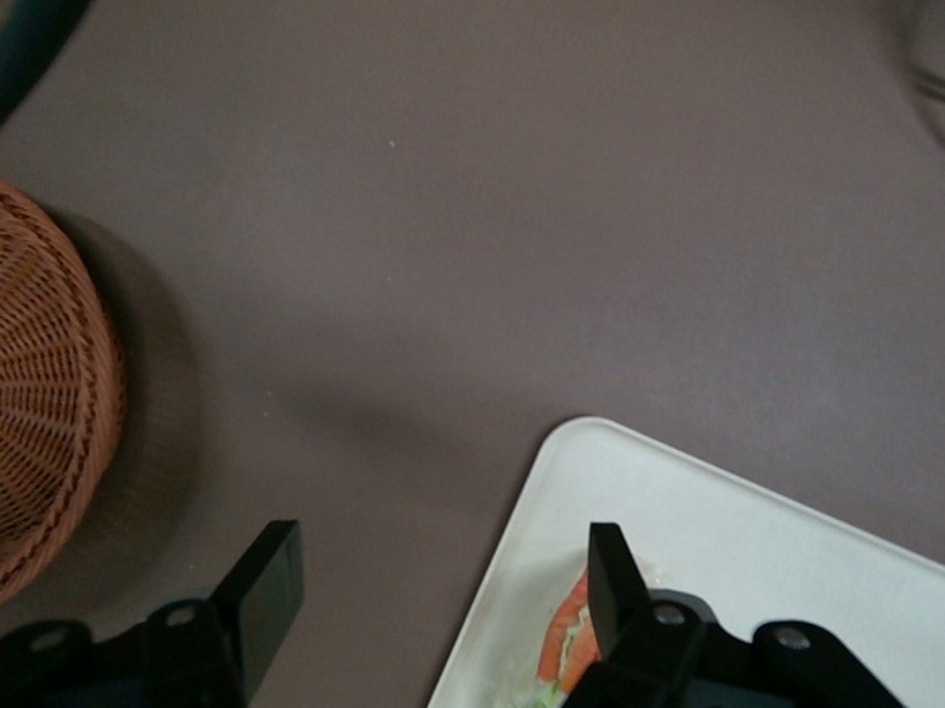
Need to know: does aligning with the basket at pixel (36,397) require a leftward move of the jaws?
a) No b) Yes
b
Estimate the distance between the fingertips and the sandwich at pixel (571,650).
a) 18.9 cm b) 39.0 cm
a
Which way should I jog the tool to line it up with the tray at pixel (749,543), left or right?
a) left b) right
b
The tray at pixel (749,543) - up or down from the tool axis in the wrist image?
a) down b) up
a
Project the fingertip-to-tray at pixel (749,543) vector onto the approach axis: how long is it?
a) 10.7 cm b) 20.5 cm
b
